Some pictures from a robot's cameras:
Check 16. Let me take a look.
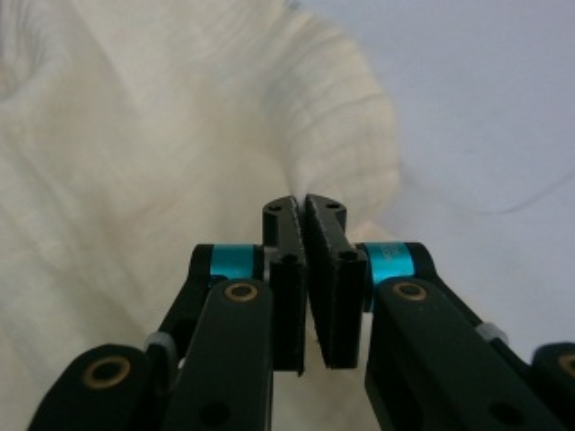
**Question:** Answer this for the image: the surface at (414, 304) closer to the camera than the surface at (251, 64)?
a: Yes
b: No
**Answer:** a: Yes

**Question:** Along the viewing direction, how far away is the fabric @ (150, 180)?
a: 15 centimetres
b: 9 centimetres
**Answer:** a: 15 centimetres

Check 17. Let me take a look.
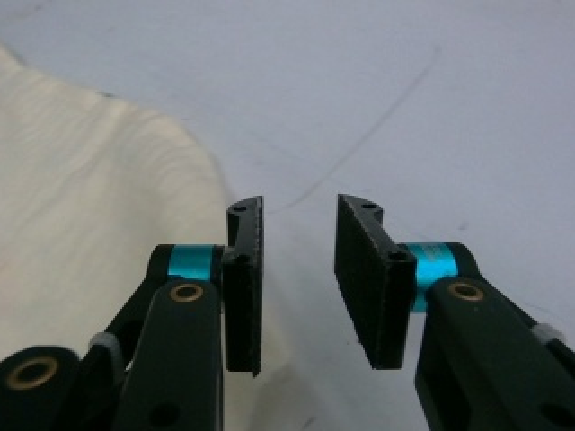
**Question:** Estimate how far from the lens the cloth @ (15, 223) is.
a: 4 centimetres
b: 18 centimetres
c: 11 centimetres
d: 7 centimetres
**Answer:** b: 18 centimetres

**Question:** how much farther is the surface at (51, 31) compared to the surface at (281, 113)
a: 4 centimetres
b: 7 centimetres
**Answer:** b: 7 centimetres

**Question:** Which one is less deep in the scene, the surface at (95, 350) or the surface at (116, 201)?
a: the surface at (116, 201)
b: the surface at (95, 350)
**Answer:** b: the surface at (95, 350)

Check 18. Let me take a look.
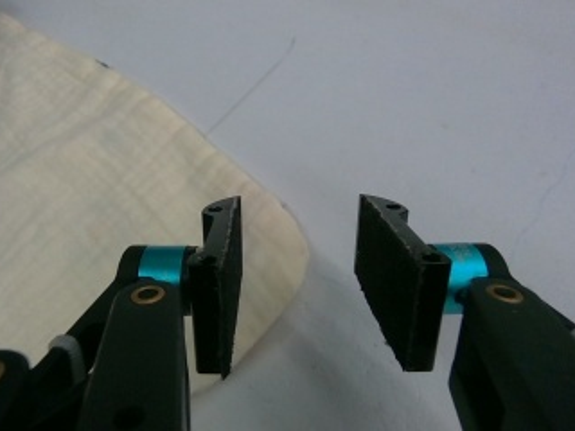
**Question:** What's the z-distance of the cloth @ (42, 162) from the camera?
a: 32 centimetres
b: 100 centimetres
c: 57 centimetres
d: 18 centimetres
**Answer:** d: 18 centimetres

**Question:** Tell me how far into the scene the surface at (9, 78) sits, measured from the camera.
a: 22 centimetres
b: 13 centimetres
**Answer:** a: 22 centimetres

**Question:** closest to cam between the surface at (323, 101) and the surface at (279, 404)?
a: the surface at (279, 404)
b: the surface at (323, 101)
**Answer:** a: the surface at (279, 404)

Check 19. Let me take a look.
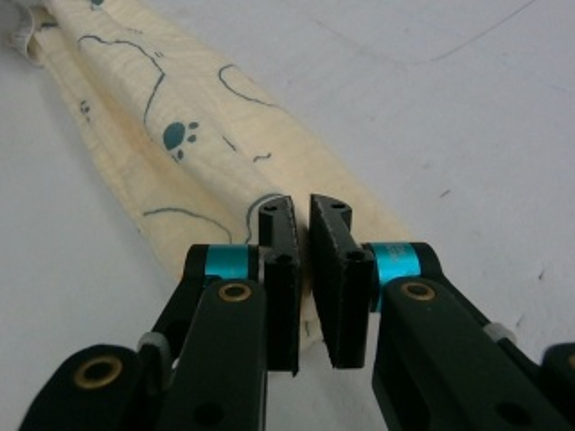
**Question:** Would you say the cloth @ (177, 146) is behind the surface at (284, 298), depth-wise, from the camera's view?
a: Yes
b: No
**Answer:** a: Yes

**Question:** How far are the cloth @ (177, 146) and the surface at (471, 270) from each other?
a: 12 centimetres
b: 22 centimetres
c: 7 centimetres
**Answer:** a: 12 centimetres

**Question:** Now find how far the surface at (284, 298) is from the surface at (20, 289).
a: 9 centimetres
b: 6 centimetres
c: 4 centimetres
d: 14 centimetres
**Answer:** d: 14 centimetres

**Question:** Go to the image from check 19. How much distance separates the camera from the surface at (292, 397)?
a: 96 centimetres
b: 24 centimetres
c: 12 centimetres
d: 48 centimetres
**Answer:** c: 12 centimetres

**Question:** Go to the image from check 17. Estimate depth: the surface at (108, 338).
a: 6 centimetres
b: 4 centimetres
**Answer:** a: 6 centimetres

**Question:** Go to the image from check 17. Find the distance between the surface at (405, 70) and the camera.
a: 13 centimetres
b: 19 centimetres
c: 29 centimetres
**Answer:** b: 19 centimetres

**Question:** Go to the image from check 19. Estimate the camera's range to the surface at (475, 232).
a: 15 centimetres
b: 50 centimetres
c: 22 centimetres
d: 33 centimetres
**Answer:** a: 15 centimetres

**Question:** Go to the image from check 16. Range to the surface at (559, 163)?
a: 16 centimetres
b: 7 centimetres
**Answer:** a: 16 centimetres

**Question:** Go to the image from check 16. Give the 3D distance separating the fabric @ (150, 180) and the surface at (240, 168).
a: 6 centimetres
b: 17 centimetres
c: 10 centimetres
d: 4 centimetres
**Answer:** d: 4 centimetres

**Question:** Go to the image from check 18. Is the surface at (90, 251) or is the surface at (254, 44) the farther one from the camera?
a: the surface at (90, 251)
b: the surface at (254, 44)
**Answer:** b: the surface at (254, 44)

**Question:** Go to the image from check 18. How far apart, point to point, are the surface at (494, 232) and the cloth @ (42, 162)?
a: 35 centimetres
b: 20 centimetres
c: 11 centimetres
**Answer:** b: 20 centimetres

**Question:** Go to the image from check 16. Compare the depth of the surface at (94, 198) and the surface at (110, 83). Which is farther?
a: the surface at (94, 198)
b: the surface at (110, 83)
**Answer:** b: the surface at (110, 83)

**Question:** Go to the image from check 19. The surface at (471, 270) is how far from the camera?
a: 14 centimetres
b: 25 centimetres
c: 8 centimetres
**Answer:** a: 14 centimetres

